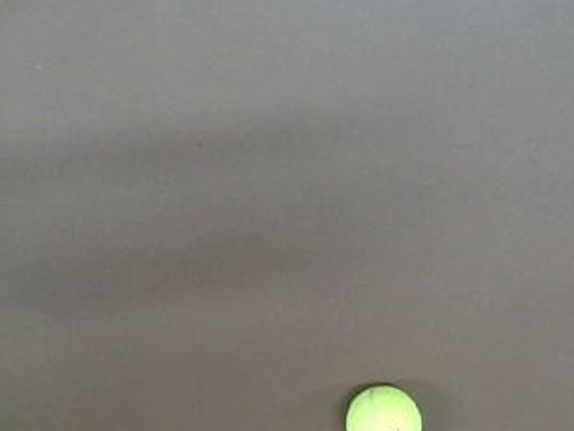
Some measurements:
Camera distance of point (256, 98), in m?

0.628 m.

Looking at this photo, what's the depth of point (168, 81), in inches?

24.8 in.

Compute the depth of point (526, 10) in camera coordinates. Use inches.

23.3 in.

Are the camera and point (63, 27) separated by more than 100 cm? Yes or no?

No.

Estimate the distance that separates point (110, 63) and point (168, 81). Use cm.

5.3 cm.

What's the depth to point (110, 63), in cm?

62.8 cm.

